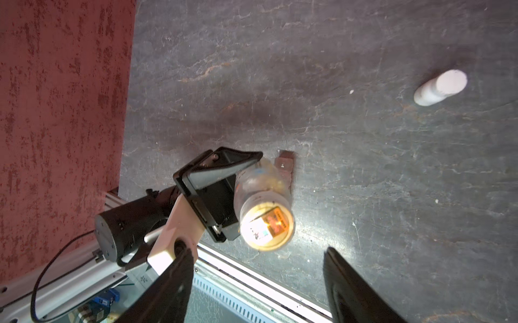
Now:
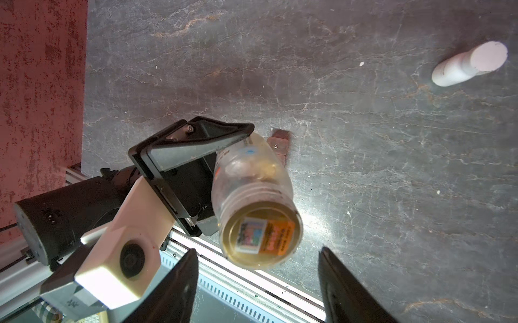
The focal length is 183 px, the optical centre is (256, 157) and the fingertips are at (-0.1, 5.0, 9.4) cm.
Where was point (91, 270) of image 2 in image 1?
[157, 253]
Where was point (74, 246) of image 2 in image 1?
[134, 247]
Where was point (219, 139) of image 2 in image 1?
[238, 164]
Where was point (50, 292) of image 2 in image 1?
[131, 269]
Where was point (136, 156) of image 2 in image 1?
[178, 179]
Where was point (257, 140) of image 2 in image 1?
[265, 163]
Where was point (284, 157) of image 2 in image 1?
[290, 175]
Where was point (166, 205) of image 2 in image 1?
[198, 216]
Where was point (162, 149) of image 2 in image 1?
[198, 173]
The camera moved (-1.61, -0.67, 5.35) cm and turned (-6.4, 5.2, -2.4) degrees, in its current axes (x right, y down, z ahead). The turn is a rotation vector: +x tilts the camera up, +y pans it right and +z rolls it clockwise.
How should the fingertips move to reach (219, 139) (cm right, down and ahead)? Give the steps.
In image 1: (238, 164)
Lens distortion: small
With the camera's turn undone = (238, 164) rotated by (6.4, -5.2, 2.4) degrees = (221, 142)
Disparity in y = 142 − 139 = 3 px, too small to triangulate
Depth ≈ 13.6 cm
Right of the camera = (x − centre x) × depth ÷ focal length = (219 − 256) × 13.6 ÷ 183 = -2.7 cm
Down from the camera = (y − centre y) × depth ÷ focal length = (139 − 157) × 13.6 ÷ 183 = -1.3 cm
From the fingertips = (right, down, depth) − fingertips = (-2.7, -1.3, 13.6) − (-0.1, 5.0, 9.4) = (-2.6, -6.3, 4.2) cm
Between the fingers? no
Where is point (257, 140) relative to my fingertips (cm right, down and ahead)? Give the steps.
In image 1: (265, 163)
Lens distortion: small
With the camera's turn undone = (265, 163) rotated by (6.4, -5.2, 2.4) degrees = (249, 143)
Disparity in x = 249 − 257 = -8 px, too small to triangulate
Depth ≈ 13.6 cm
Right of the camera = (x − centre x) × depth ÷ focal length = (257 − 256) × 13.6 ÷ 183 = 0.1 cm
Down from the camera = (y − centre y) × depth ÷ focal length = (140 − 157) × 13.6 ÷ 183 = -1.3 cm
From the fingertips = (right, down, depth) − fingertips = (0.1, -1.3, 13.6) − (-0.1, 5.0, 9.4) = (0.2, -6.3, 4.2) cm
Between the fingers? no
